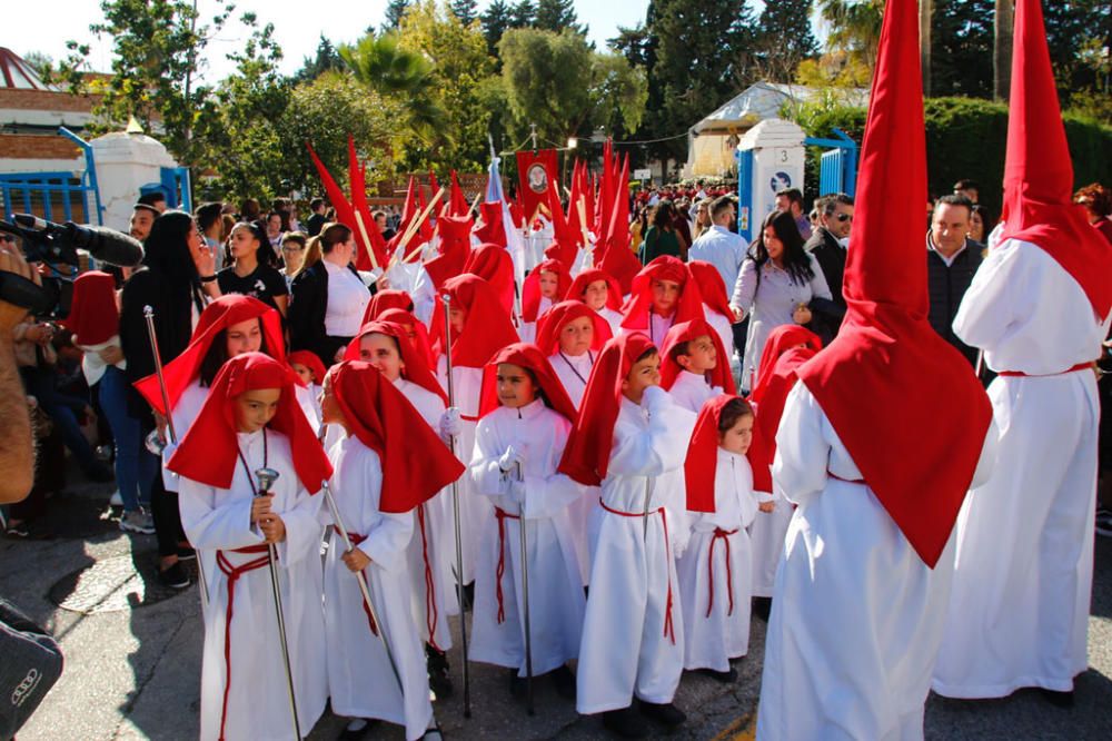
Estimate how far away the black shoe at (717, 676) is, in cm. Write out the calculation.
Edges: (698, 673), (737, 671)
Real span across the line of sight ≈ 17.9 cm
Span in the image = √((737 - 698)² + (673 - 671)²) = 39 px
Focal length ≈ 860 px
Distance = focal length · real span / span in the image = 860 · 17.9 / 39 = 394.7 cm
